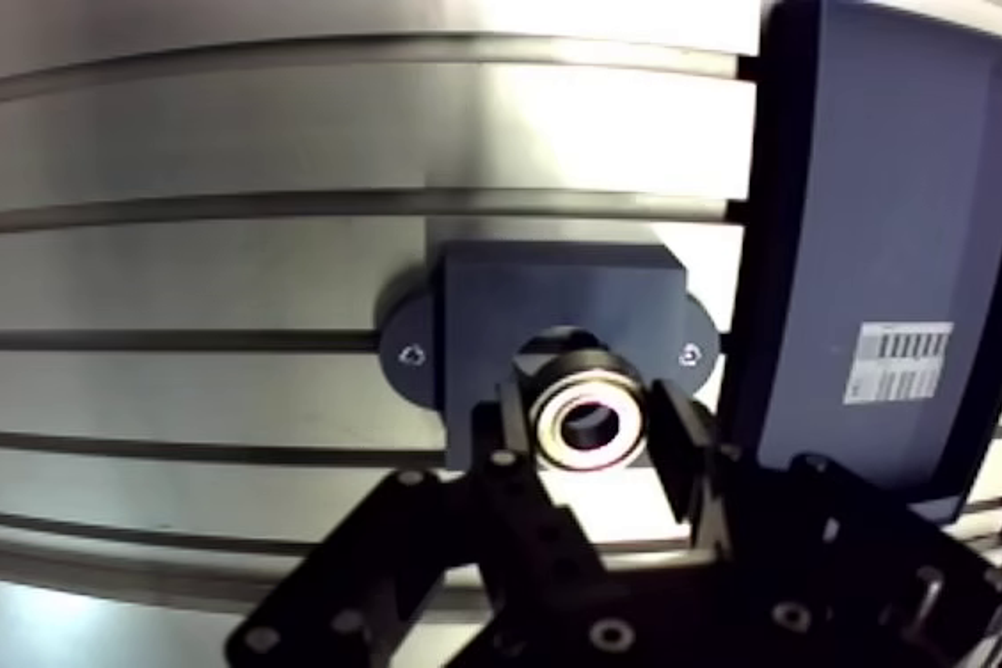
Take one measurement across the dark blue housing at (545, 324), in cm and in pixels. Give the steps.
Actual span ≈ 10.3 cm
Endpoints: (387, 377), (685, 279)
Span in pixels = √((685 − 387)² + (377 − 279)²) = 314 px
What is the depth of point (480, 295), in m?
0.203
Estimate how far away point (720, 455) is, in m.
0.134
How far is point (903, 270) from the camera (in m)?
0.221
